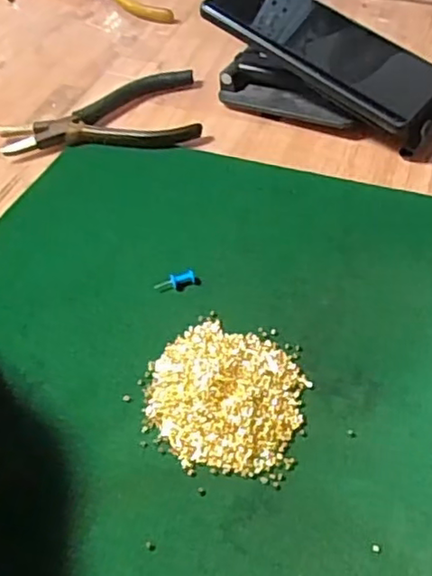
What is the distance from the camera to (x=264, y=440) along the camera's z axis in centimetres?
28.4

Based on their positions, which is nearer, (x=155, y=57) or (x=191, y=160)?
(x=191, y=160)

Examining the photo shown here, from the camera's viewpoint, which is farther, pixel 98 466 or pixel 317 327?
pixel 317 327

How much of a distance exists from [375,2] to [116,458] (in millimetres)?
459

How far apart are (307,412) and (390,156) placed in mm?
197

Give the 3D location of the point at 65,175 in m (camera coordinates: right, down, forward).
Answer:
(-0.101, -0.076, 0.421)

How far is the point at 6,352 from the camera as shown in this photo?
0.33m

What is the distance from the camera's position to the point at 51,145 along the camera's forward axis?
0.43 metres

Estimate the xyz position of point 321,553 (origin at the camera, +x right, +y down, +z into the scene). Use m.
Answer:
(0.042, 0.104, 0.256)

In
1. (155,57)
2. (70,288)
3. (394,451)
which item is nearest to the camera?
(394,451)

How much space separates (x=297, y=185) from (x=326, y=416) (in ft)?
0.53

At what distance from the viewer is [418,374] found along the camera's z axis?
0.997 ft

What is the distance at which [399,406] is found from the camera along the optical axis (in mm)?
294

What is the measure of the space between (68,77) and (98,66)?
0.03 m

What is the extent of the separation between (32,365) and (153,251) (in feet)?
0.31

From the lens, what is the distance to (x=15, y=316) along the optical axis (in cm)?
34.7

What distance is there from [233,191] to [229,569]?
8.84 inches

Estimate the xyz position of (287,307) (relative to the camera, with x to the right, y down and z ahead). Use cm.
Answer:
(3.8, 1.0, 33.5)

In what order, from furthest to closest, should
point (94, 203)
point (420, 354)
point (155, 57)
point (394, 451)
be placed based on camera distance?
point (155, 57) → point (94, 203) → point (420, 354) → point (394, 451)

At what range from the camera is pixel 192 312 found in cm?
33.6

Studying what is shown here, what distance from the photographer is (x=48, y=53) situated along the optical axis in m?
0.52

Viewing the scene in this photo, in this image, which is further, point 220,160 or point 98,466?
point 220,160

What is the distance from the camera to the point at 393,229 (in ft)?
1.21
